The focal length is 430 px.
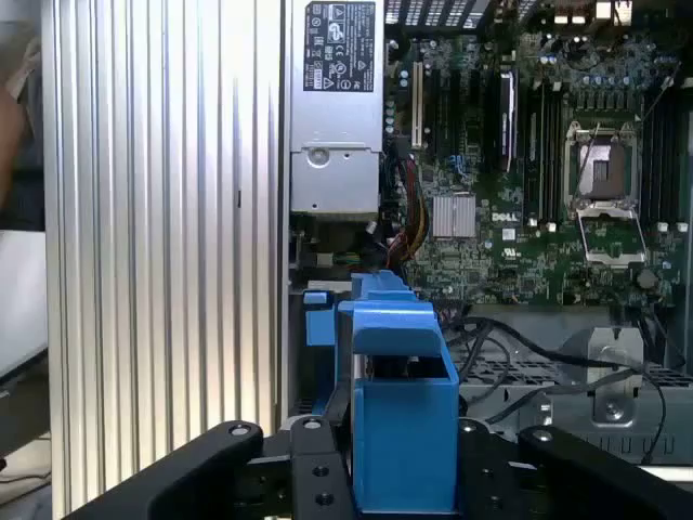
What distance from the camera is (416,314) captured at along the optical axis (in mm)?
100

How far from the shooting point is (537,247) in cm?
45.1

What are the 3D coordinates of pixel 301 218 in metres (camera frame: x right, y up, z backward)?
(-0.034, 0.037, -0.335)

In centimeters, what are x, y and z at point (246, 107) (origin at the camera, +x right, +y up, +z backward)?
(-10.7, 17.1, -46.2)

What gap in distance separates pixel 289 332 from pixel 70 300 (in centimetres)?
28.4

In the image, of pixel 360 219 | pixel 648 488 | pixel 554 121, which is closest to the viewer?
pixel 648 488

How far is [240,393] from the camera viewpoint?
0.467 metres

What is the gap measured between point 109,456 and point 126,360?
108 mm

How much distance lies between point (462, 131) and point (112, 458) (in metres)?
0.514

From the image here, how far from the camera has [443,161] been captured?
44.5cm

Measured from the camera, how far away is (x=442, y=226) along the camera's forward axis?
44.5 cm

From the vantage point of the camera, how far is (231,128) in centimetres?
46.2

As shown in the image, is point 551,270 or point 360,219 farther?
point 551,270

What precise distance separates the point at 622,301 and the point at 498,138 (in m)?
0.230

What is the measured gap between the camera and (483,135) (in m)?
0.432

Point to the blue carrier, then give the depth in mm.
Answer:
(401, 411), 96 mm

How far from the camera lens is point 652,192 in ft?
1.453

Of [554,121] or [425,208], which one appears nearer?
[425,208]
